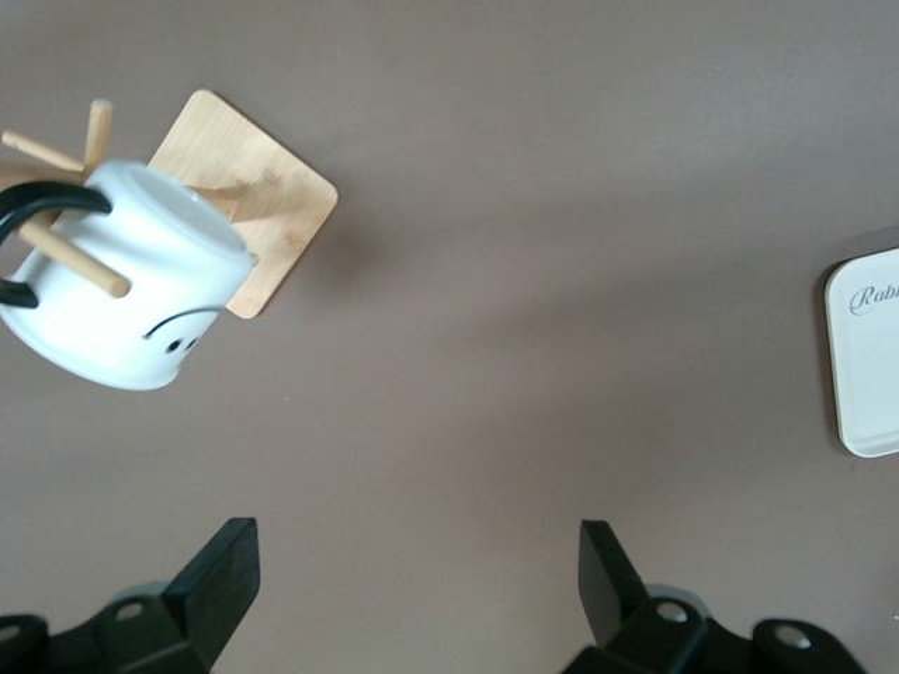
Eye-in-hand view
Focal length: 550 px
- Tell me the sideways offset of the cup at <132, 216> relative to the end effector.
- Just about 5.1 in to the left.
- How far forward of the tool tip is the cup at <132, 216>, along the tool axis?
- Approximately 3.2 in.
